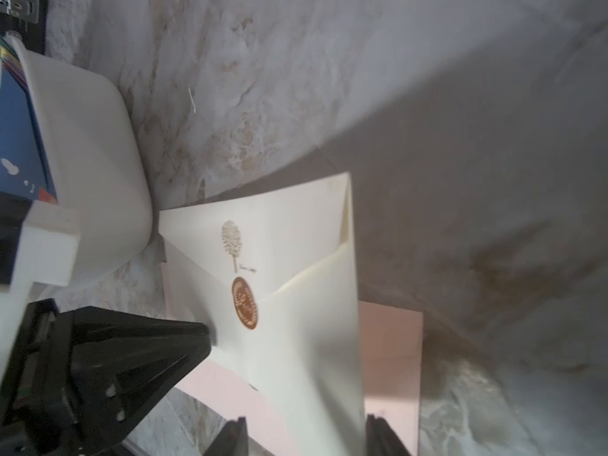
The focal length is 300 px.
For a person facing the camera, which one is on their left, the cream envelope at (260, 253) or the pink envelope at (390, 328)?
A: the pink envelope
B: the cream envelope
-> A
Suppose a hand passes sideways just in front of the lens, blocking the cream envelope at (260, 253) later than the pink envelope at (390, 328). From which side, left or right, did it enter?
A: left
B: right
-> B
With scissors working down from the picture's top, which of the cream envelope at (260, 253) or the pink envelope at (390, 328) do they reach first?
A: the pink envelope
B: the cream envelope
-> B
